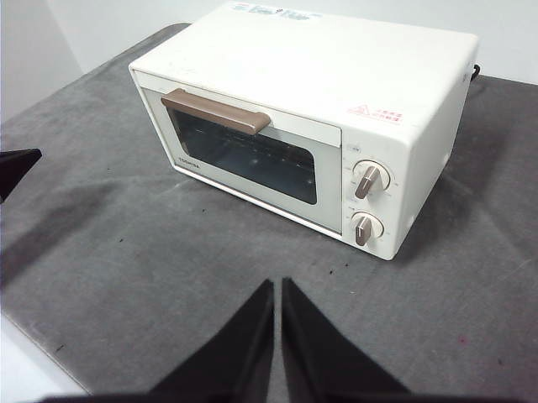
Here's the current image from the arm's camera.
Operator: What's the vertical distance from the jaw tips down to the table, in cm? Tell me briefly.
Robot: I'd estimate 30.0 cm.
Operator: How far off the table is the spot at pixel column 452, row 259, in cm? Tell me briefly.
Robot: It's 0.0 cm up.
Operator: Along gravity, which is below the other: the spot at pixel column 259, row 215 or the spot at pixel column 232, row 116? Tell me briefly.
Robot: It's the spot at pixel column 259, row 215.
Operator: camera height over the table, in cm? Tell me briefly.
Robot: The camera is at 41.0 cm.
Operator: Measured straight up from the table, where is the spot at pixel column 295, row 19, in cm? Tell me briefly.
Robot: Its height is 20.4 cm.
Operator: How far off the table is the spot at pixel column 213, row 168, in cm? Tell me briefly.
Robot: It's 5.7 cm up.
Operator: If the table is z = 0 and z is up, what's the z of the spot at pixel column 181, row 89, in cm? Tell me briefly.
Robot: Its height is 18.9 cm.
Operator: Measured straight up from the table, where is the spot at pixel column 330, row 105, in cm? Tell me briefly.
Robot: It's 20.3 cm up.
